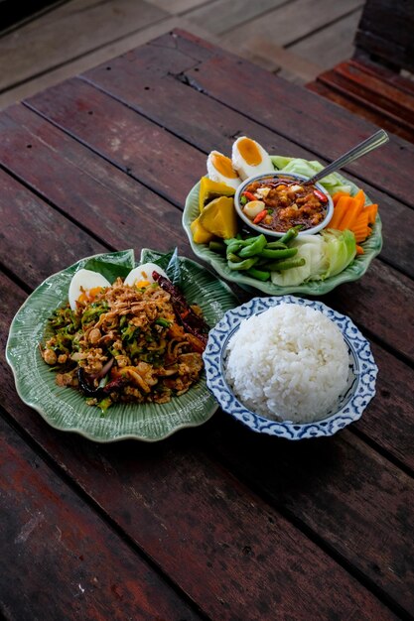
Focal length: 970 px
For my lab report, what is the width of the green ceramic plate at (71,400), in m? Best guess: 0.237 m.
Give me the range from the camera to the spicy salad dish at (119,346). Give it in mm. It's about 983 mm away.
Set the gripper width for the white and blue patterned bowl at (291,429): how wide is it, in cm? Roughly 17.2 cm.
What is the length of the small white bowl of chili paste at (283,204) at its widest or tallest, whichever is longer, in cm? I'd say 11.5 cm.
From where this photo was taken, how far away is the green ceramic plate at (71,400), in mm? Approximately 973 mm.
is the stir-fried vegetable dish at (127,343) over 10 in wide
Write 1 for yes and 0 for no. 0
